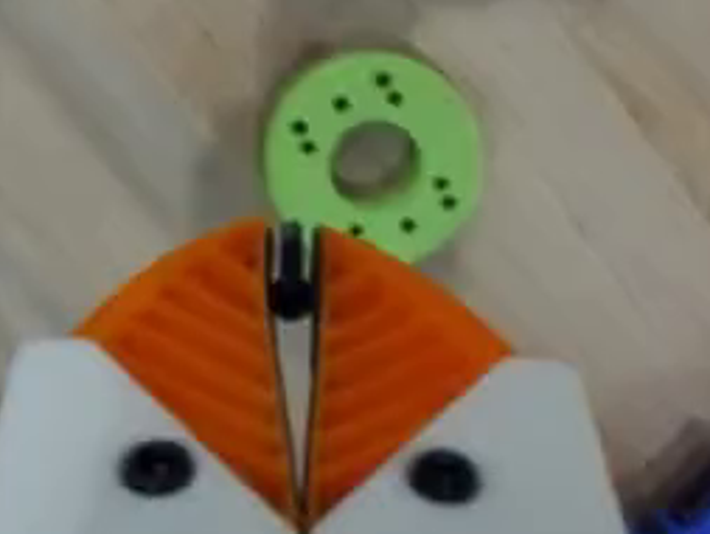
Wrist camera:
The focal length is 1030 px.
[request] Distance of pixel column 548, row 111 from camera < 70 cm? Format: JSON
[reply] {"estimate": true}
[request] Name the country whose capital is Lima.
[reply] Peru
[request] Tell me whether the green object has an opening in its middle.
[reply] Yes, the green object has a round opening in its middle.
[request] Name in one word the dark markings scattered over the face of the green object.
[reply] Dots
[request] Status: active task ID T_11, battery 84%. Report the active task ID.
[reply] T_11
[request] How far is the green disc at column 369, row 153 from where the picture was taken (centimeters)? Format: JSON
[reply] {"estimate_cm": 42.9}
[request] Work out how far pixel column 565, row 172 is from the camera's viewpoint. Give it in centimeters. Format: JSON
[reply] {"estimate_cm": 44.6}
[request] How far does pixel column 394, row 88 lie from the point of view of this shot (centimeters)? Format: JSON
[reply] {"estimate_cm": 40.4}
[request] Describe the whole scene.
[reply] A gripper with orange ribbed fingers and white mounts holds a small black piece between its tips. Just beyond it, a green ring with small dark spots lies on a pale wooden surface. Part of something blue and dark shows in the lower right corner.
